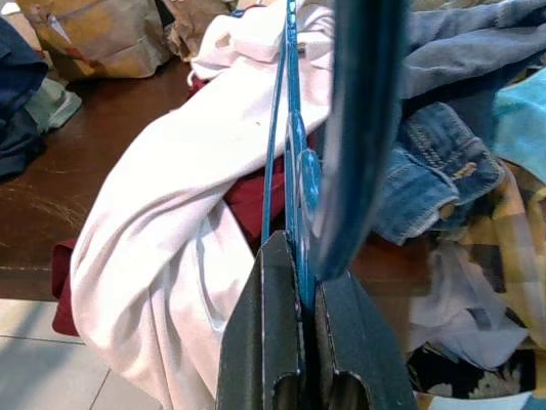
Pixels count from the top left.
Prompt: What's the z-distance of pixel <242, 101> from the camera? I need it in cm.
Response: Approx. 30.9 cm

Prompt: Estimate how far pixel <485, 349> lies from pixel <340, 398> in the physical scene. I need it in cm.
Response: Approx. 43.5 cm

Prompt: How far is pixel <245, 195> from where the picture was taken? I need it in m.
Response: Approx. 0.300 m

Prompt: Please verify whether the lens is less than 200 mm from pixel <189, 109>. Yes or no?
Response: No

